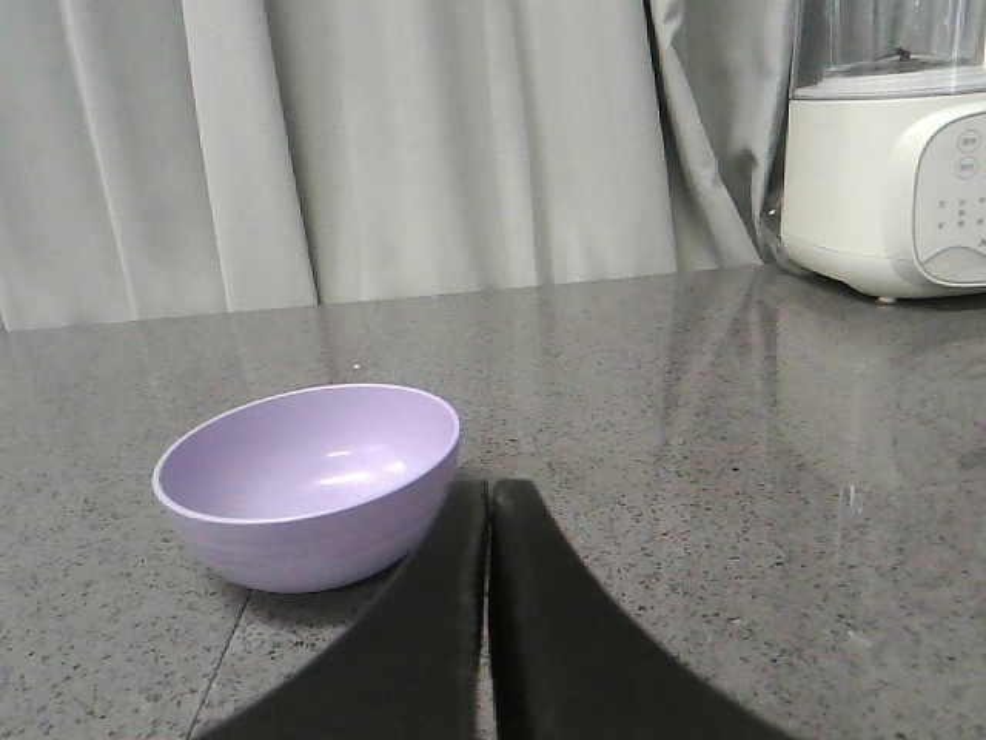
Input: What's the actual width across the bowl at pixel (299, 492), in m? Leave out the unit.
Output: 0.113
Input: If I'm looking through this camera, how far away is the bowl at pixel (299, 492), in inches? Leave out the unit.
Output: 15.3
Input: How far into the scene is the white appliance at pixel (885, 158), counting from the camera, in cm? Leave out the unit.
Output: 58.9
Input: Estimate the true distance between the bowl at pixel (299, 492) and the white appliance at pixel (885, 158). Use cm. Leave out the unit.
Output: 49.5
